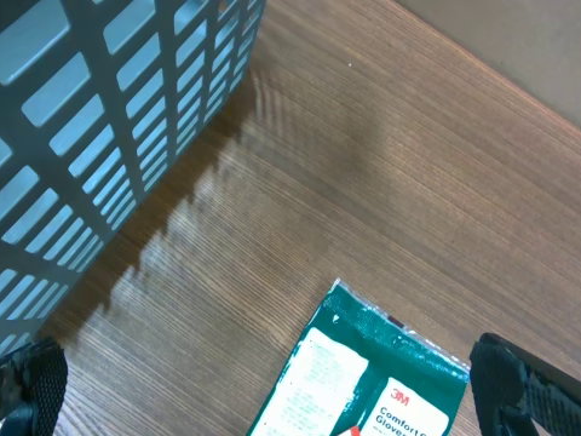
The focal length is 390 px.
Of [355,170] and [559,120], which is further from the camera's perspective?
[559,120]

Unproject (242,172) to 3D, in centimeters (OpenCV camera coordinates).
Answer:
(-4.5, -4.2, 36.2)

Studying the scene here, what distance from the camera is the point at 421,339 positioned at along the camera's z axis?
0.339 m

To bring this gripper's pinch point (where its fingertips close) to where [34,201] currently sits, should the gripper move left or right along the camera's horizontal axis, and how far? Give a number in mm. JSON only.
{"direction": "left", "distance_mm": 99}

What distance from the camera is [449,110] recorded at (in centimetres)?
42.6

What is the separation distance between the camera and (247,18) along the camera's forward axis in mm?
258

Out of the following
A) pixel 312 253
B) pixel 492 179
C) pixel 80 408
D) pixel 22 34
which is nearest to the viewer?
pixel 22 34

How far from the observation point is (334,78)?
414mm

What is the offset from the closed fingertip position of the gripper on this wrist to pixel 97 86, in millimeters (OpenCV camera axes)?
(-68, -84, 51)

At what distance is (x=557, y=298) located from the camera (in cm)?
37.7

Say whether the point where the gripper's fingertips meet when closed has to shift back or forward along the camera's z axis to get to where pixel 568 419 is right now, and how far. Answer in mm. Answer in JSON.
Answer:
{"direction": "back", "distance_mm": 29}

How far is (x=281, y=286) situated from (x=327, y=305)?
0.042 m

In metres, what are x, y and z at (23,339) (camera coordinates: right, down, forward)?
(-0.172, 0.078, 0.242)

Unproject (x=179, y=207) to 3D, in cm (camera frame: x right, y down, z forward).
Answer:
(-9.7, -0.9, 34.0)

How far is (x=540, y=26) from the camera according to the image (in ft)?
1.289

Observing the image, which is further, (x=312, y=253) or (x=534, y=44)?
(x=534, y=44)

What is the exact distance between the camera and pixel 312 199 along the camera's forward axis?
14.41 inches

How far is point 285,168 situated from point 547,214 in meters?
0.270

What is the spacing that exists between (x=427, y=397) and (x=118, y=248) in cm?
27.8

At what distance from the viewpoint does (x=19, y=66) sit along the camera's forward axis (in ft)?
0.346

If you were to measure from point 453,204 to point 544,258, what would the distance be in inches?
3.98

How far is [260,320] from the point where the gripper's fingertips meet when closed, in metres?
0.234

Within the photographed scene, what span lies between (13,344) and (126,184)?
0.120 meters

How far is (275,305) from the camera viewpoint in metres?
0.329

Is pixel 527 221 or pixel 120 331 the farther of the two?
pixel 527 221

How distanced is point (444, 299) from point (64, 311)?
321 millimetres

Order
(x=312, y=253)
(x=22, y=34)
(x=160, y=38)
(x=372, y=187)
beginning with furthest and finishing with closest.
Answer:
1. (x=372, y=187)
2. (x=312, y=253)
3. (x=160, y=38)
4. (x=22, y=34)
